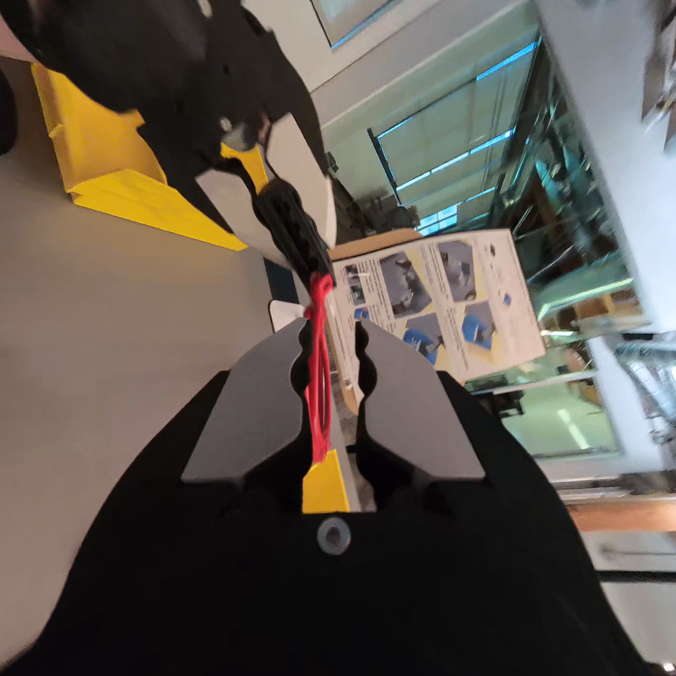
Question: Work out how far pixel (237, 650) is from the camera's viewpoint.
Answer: around 3.9 centimeters

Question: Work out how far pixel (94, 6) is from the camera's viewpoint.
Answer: around 7.0 centimeters

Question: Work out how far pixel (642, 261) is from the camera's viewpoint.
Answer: around 214.3 centimeters

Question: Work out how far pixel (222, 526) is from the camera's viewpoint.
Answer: around 5.2 centimeters

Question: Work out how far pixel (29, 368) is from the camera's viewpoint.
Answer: around 25.3 centimeters

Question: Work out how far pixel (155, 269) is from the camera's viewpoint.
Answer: around 39.1 centimeters

